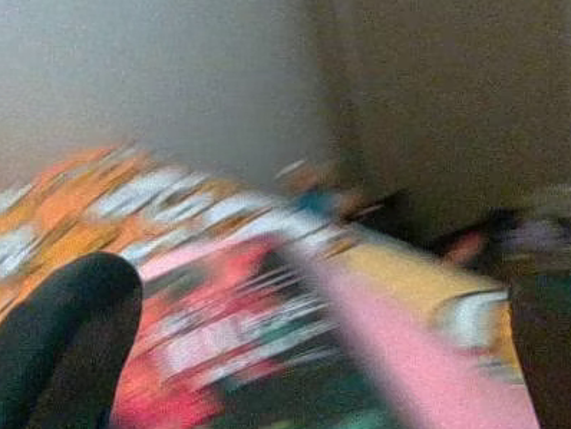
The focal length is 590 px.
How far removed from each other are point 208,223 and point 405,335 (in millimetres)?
490

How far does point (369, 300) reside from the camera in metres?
0.326

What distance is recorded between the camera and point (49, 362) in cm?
6.7

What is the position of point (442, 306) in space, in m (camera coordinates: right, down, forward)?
(0.131, 0.077, 0.490)

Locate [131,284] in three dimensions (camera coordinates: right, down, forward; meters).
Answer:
(-0.026, 0.012, 0.099)

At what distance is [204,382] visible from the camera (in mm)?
272

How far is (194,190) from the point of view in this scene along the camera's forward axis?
883 millimetres

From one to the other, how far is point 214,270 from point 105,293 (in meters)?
0.254

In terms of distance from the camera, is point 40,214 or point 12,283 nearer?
point 12,283

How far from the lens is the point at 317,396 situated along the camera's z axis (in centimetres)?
25.1

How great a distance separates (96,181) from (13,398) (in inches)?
39.65

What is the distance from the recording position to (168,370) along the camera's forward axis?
283 millimetres

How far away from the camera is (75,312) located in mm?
78

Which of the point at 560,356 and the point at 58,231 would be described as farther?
the point at 58,231

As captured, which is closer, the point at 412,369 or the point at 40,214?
the point at 412,369

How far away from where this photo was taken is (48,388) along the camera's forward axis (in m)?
0.065

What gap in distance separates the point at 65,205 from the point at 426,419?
0.827 meters

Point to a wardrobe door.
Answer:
(501, 59)
